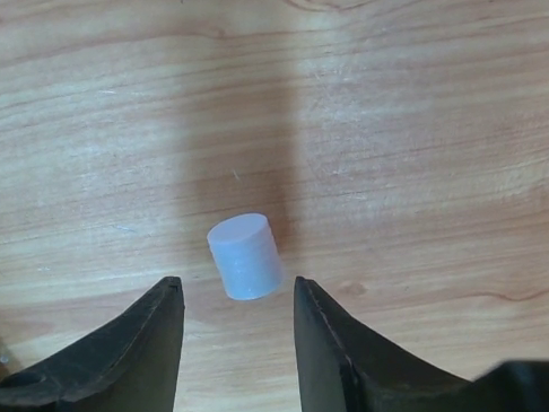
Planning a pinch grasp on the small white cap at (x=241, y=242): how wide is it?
1.9 centimetres.
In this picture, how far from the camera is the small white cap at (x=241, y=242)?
14.4 centimetres.
